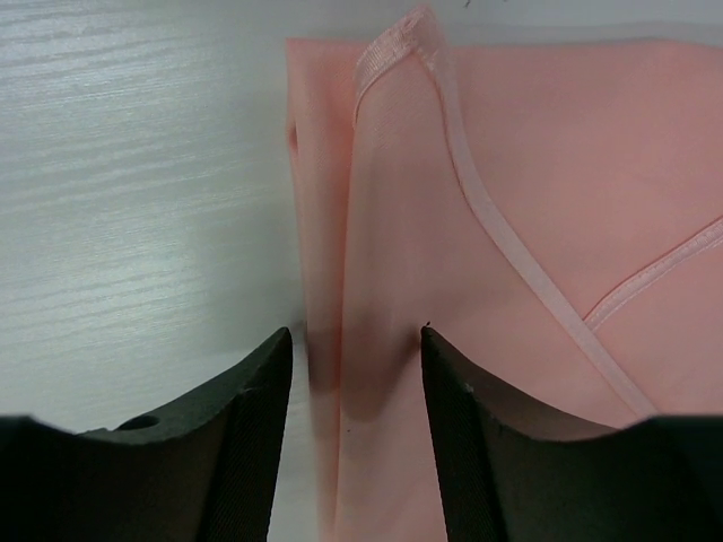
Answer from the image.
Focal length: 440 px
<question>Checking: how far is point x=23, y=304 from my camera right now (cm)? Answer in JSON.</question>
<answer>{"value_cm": 13.0}</answer>
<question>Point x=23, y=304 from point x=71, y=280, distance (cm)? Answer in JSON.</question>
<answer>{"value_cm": 1.6}</answer>
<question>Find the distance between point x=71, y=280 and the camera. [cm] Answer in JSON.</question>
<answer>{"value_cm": 13.1}</answer>
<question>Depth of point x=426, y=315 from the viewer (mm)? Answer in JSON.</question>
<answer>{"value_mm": 156}</answer>
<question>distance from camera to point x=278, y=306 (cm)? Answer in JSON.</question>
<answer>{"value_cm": 14.7}</answer>
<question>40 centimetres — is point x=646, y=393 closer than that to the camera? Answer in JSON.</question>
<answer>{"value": true}</answer>
